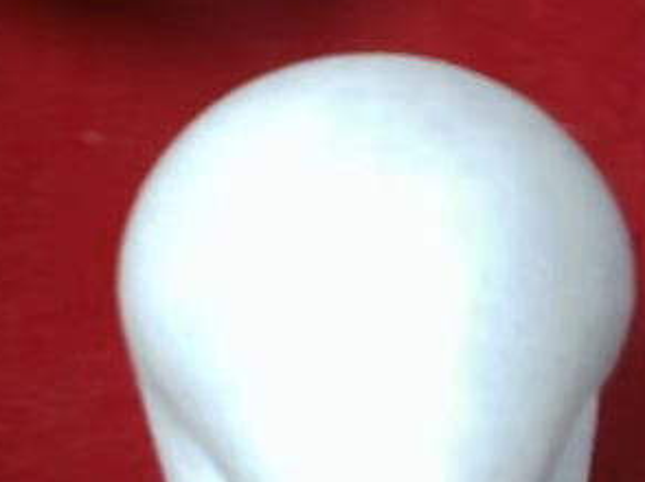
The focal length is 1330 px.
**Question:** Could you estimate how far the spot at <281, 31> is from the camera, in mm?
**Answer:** 209 mm

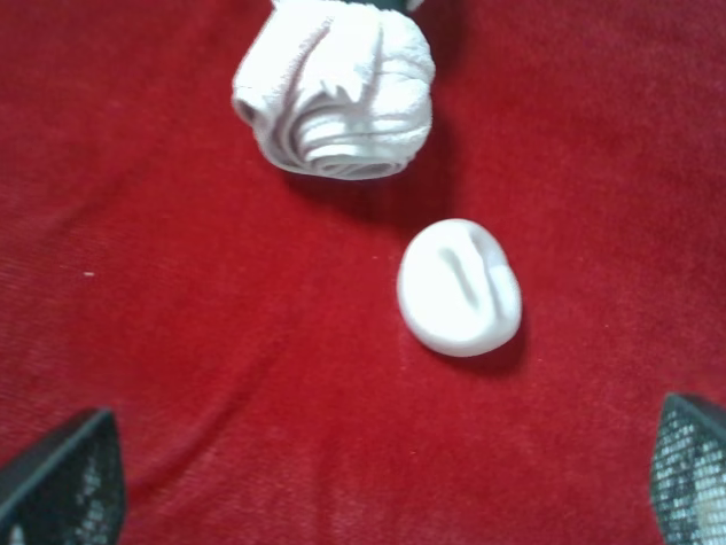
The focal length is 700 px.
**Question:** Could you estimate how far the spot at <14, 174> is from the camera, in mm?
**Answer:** 380 mm

